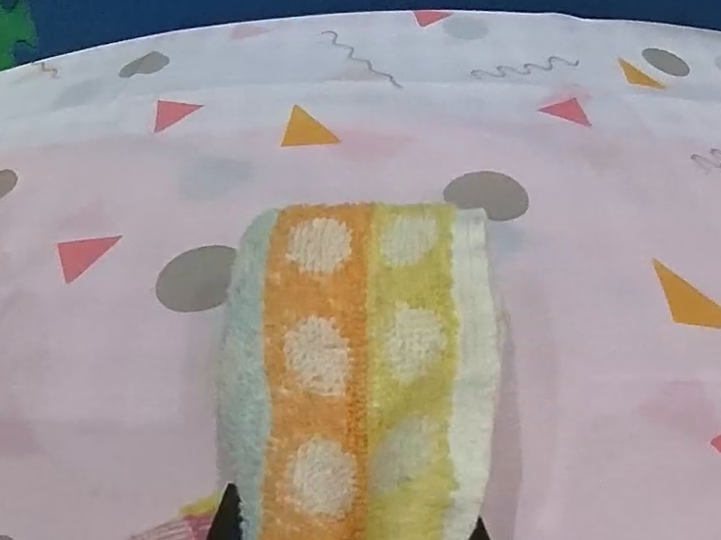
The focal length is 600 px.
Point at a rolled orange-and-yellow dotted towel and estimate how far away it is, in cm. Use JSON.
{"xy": [355, 372], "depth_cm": 11.2}
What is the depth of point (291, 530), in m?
0.095
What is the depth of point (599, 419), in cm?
14.3
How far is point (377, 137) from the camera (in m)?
0.240
